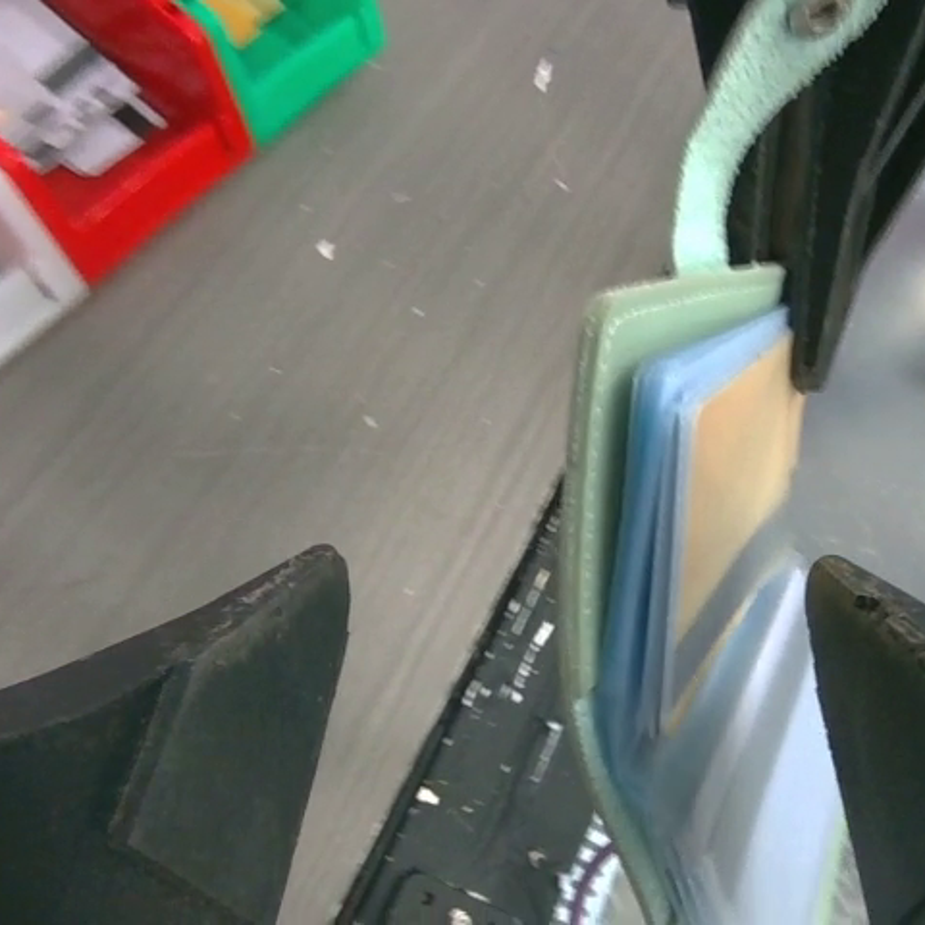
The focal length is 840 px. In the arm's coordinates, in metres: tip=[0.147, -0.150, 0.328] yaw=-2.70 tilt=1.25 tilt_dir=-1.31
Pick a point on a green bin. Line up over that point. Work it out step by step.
Green bin: at (318, 39)
Going straight down, the gripper lands at: (573, 567)
Error right in the picture: about -0.027 m
Error up in the picture: about 0.347 m
Picture right, in the arm's axes = (cos(yaw), sin(yaw)) = (cos(-2.70), sin(-2.70)) = (-0.904, -0.427)
Picture up, in the arm's axes = (-sin(yaw), cos(yaw)) = (0.427, -0.904)
Move = error right * picture right + error up * picture up = -0.027 * (-0.904, -0.427) + 0.347 * (0.427, -0.904) = (0.173, -0.302) m
Goal = tip + move = (0.147, -0.150) + (0.173, -0.302) = (0.320, -0.452) m
Distance to move = sqrt(0.173^2 + (-0.302)^2) = 0.348 m
Lined up before the move (within 0.02 m)? 0.348 >= 0.02, so no
